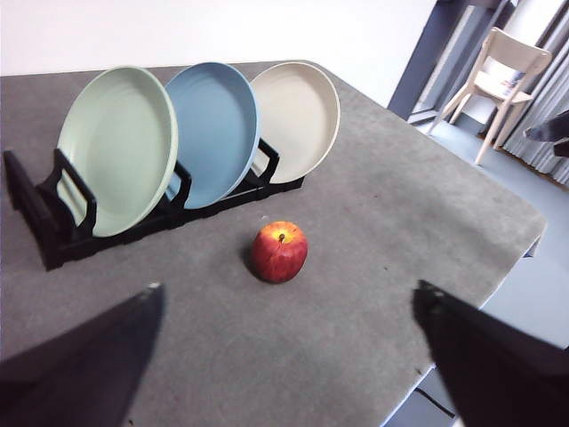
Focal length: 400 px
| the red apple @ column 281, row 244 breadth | 0.070 metres |
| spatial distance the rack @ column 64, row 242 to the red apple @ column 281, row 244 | 0.248 metres |
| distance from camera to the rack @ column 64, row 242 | 0.460 metres |
